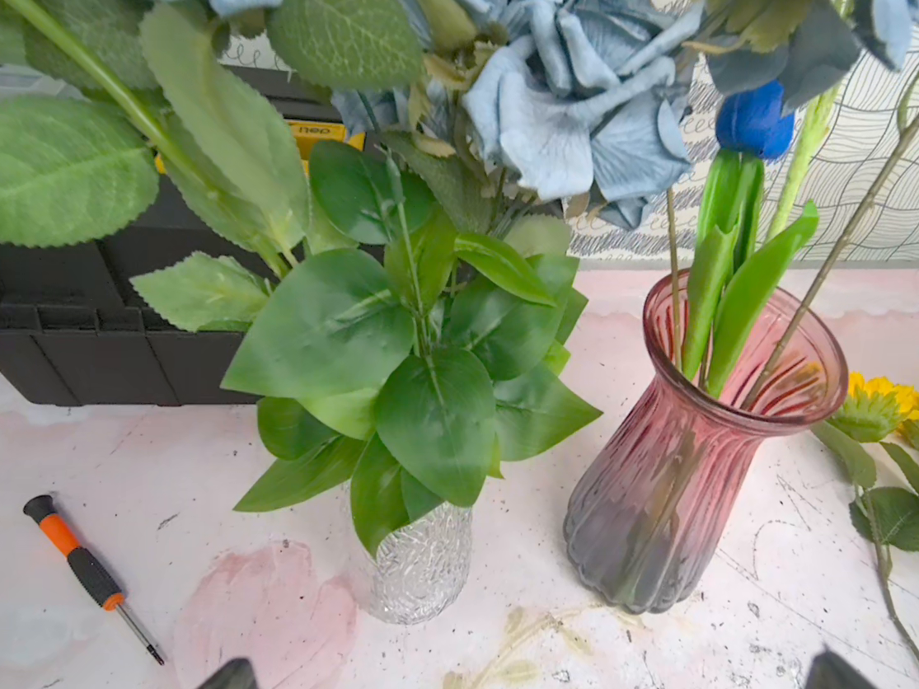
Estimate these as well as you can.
[request] If you convert top-origin pixel y to y-up coordinates using y' = height - y, which has the larger y', the pink vase or the blue bud?
[reply] the blue bud
[request] Assuming grippers parked at each side edge of the image and the closer one picks things up, will the right gripper pick up the pink vase?
[reply] yes
